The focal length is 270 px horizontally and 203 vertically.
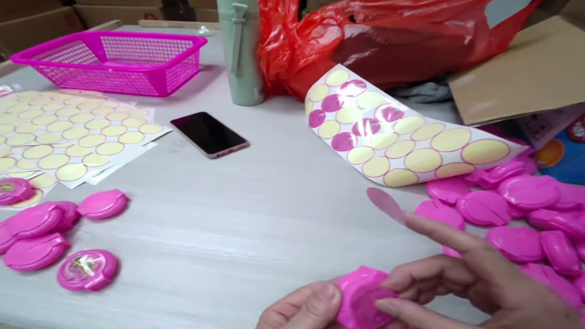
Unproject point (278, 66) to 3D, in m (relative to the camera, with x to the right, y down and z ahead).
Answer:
(-0.025, -0.213, 0.469)

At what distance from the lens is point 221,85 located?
0.64 m

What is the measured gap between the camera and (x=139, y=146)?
43.4cm

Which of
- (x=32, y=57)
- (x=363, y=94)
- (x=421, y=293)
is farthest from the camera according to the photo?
(x=32, y=57)

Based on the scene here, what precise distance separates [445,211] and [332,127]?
23.2cm

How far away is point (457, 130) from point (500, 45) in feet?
0.97

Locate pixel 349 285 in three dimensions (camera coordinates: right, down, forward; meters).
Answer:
(0.040, 0.114, 0.187)

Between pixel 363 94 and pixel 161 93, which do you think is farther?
pixel 161 93

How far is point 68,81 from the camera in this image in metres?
0.59

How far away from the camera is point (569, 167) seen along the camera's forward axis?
1.303 ft

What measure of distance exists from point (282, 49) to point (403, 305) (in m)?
0.46

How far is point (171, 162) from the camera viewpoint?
41.1 cm

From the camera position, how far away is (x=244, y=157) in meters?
0.43

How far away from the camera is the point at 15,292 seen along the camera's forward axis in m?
0.24

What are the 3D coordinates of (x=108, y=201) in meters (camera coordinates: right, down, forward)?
(-0.236, 0.062, 0.324)

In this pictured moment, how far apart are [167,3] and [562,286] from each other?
1861mm

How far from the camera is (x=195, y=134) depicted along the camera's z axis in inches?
24.17

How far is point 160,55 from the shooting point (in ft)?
2.40

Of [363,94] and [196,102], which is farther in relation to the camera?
[196,102]

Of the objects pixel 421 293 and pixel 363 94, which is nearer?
pixel 421 293

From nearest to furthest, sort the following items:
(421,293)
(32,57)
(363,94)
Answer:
1. (421,293)
2. (363,94)
3. (32,57)

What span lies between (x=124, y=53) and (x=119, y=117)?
1.243 feet

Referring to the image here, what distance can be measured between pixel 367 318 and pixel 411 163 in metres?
0.25
